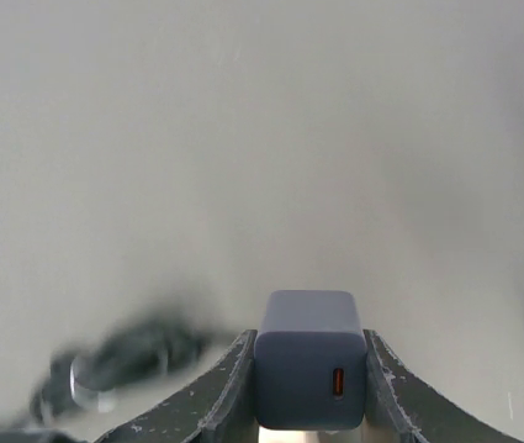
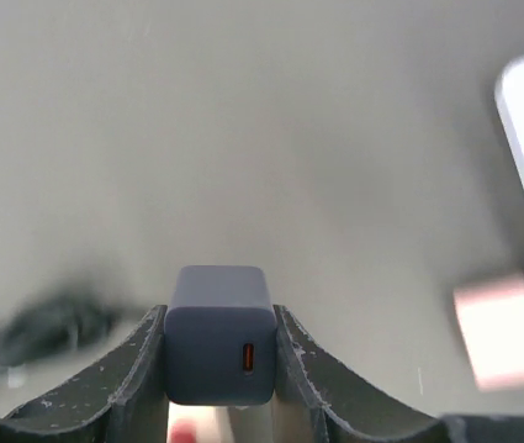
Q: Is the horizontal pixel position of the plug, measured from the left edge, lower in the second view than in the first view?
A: yes
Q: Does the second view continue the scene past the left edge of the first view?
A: no
